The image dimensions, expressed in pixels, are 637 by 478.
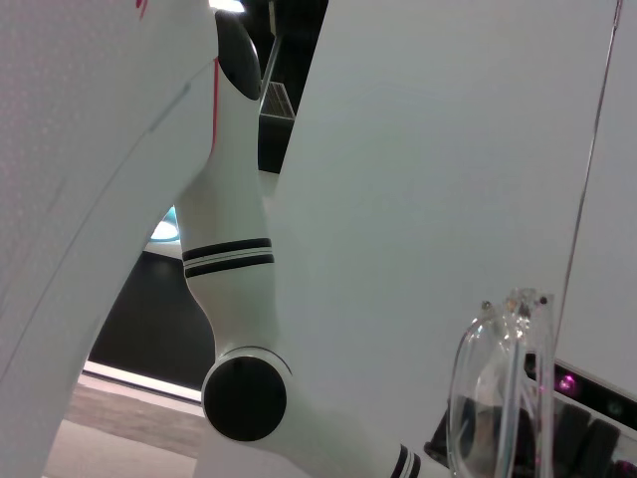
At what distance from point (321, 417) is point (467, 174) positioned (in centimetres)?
44.6

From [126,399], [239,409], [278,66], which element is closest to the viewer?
[239,409]

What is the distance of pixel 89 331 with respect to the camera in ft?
1.007

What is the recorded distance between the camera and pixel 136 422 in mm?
4901

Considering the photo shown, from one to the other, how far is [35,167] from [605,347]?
2.247ft

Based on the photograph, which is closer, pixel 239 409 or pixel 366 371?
pixel 239 409

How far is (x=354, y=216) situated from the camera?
78.6 cm

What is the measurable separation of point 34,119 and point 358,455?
0.342m

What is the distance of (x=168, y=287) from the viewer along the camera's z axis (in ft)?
16.924

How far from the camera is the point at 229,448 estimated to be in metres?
0.742

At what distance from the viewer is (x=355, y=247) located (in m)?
0.776

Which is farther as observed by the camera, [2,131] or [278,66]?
[278,66]

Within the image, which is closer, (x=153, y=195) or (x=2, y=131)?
(x=2, y=131)

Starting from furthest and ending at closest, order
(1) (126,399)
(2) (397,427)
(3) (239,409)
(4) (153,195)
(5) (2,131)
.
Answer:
(1) (126,399) > (2) (397,427) > (3) (239,409) > (4) (153,195) > (5) (2,131)

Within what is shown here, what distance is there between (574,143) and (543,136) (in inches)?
1.55

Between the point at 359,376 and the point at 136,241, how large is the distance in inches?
18.41

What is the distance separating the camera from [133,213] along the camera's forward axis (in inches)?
12.30

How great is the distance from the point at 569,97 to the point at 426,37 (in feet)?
0.683

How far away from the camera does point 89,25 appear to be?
21.6 cm

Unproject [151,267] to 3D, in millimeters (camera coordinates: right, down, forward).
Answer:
(-1538, 239, 5360)

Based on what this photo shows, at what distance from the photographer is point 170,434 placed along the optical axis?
15.684 feet

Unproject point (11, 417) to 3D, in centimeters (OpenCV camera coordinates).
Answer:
(-13.2, 7.5, 25.7)

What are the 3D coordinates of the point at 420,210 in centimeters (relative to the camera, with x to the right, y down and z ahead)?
(12.4, -3.9, 78.3)
